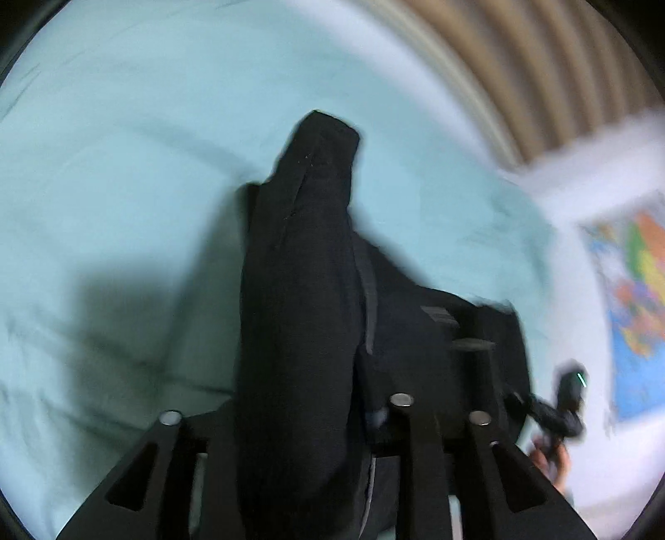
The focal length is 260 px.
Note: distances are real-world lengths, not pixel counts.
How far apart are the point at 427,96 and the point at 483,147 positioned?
375mm

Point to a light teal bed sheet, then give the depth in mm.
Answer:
[125,166], 145 mm

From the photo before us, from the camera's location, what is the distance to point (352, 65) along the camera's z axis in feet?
1.510

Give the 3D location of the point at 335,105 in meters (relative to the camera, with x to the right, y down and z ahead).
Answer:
(0.016, -0.323, 0.380)

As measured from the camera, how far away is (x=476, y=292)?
1.771ft

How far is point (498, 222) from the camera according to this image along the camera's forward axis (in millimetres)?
737

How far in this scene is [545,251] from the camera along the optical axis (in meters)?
0.791

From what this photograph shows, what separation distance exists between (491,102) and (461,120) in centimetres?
16.0

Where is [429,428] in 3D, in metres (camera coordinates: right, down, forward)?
(0.029, 0.041, 0.060)

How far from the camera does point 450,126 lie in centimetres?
68.9

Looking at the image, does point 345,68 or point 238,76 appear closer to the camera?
point 238,76

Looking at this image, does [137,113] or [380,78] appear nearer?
[137,113]

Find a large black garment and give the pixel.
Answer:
(299,291)

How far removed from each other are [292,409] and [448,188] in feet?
2.300

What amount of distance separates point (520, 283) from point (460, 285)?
1.291 ft

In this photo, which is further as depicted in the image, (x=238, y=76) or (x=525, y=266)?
(x=525, y=266)

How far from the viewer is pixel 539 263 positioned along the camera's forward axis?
2.399 feet

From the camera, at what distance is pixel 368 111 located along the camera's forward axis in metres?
0.453

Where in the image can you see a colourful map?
(636, 299)

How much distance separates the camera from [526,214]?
81.0 cm
